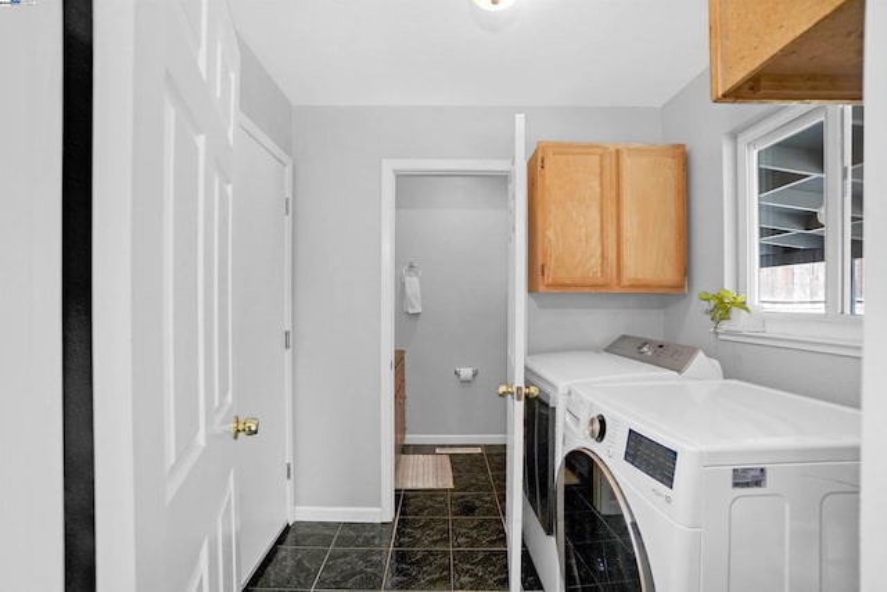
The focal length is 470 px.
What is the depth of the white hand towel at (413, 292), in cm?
400.0
